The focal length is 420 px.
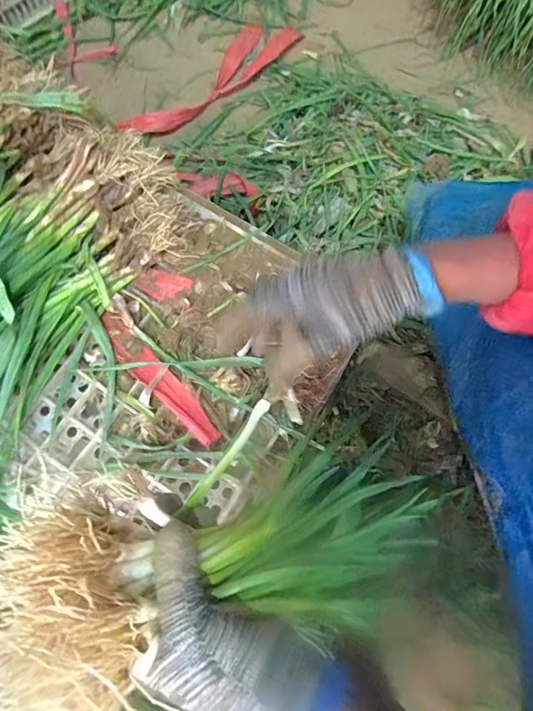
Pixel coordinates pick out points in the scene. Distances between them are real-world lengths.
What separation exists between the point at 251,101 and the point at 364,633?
3.599 ft

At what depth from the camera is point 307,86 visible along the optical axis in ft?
3.139

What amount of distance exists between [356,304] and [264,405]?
108 millimetres

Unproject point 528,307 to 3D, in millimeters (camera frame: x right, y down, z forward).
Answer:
(172, -32, 279)

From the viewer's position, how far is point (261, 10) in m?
1.045

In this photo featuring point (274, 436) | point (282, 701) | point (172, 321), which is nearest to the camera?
point (282, 701)

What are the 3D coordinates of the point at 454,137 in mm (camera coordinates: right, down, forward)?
(390, -450, 880)

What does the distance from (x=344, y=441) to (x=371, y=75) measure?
861 mm

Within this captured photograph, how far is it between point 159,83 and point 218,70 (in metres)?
0.142

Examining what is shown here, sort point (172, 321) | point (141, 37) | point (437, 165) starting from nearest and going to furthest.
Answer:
point (172, 321) → point (437, 165) → point (141, 37)

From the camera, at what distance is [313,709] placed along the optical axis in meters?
0.218

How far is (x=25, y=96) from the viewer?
1.452 ft

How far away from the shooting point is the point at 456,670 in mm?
686

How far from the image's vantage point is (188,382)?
0.461 m

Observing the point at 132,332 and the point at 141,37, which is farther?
the point at 141,37

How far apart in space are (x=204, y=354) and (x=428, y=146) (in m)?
0.677

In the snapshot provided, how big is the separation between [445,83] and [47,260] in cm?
100.9

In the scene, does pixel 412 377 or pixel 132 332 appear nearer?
pixel 132 332

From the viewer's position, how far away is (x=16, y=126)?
0.446 m

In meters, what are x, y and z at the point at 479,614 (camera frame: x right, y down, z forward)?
(0.340, 0.414, 0.678)

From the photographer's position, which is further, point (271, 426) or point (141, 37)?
point (141, 37)

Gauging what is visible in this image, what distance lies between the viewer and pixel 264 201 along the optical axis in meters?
0.823

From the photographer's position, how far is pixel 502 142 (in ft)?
2.953
